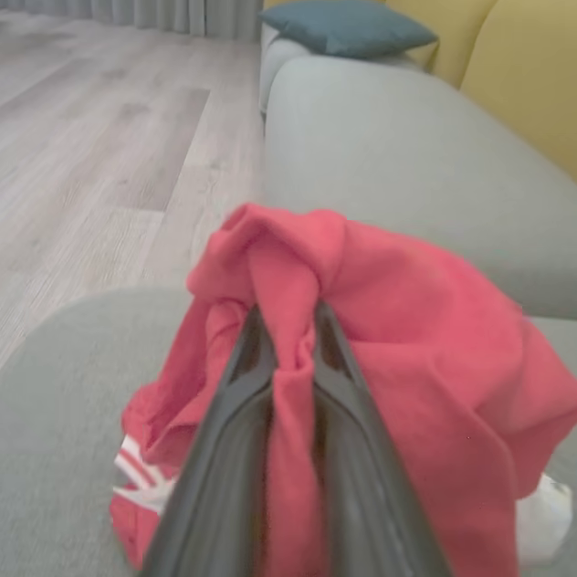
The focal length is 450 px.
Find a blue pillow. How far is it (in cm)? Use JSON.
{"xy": [347, 26], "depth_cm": 146.2}
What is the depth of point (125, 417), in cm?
25.1
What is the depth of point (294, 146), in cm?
83.4
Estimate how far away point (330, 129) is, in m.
0.842
